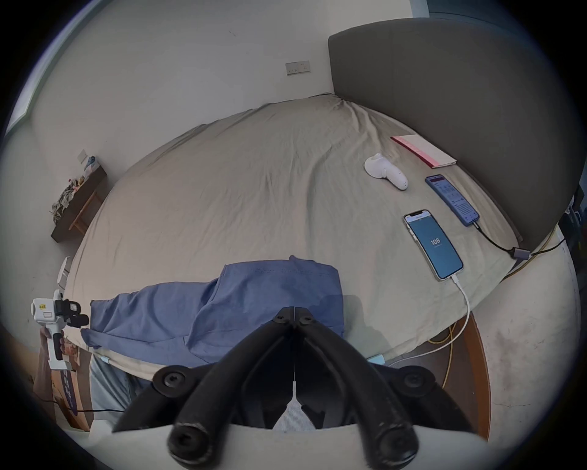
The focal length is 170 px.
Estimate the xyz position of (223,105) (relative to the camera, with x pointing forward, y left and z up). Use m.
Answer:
(1.005, 0.530, 0.981)

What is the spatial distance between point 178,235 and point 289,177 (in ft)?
1.05

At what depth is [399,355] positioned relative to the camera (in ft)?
0.57

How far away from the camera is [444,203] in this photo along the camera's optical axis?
30.9 cm

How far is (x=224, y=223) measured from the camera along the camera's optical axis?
0.37m

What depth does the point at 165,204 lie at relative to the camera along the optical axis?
485mm

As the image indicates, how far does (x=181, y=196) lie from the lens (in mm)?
485

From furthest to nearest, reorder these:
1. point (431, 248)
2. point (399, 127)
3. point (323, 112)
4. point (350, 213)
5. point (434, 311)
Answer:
point (323, 112)
point (399, 127)
point (350, 213)
point (431, 248)
point (434, 311)

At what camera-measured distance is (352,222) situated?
320 millimetres

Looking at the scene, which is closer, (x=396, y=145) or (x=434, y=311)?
(x=434, y=311)

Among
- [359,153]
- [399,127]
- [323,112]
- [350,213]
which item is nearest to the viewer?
[350,213]

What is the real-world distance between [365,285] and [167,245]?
17.68 inches

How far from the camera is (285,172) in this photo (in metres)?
0.45

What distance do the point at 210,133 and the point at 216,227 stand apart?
851 mm

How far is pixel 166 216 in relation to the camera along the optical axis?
1.449 ft

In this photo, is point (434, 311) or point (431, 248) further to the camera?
point (431, 248)

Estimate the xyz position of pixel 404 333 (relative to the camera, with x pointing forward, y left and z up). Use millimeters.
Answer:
(189, -158, -140)

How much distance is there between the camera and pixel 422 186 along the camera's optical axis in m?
0.35

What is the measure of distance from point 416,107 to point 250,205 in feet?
2.32

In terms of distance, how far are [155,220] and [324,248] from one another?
1.711 ft

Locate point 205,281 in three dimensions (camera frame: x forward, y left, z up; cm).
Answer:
(29.1, 16.4, -8.7)

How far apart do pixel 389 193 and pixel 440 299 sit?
24.9 centimetres
